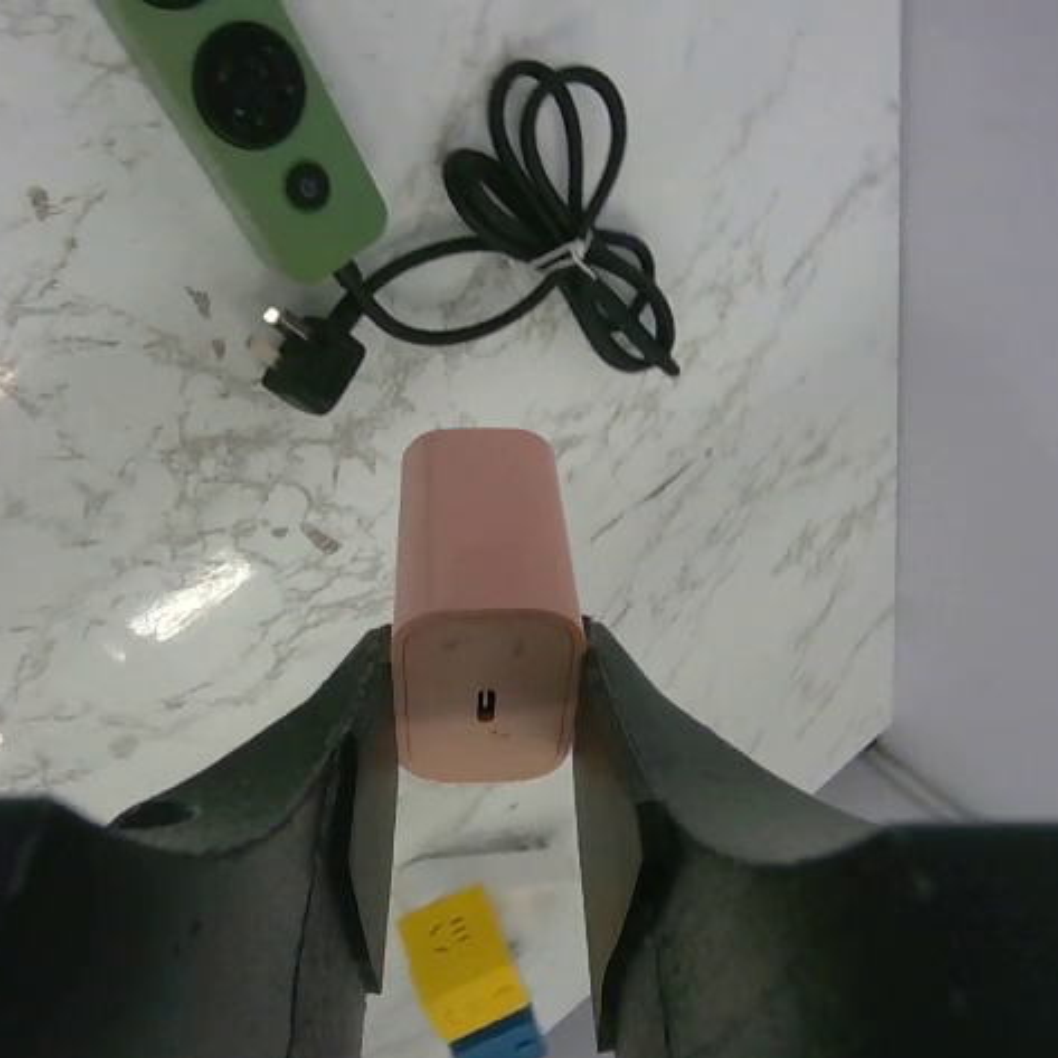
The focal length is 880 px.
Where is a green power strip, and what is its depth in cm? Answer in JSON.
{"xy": [227, 65], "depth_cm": 27.0}
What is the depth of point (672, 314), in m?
0.434
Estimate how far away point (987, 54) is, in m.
0.438
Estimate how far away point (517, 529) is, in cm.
13.5
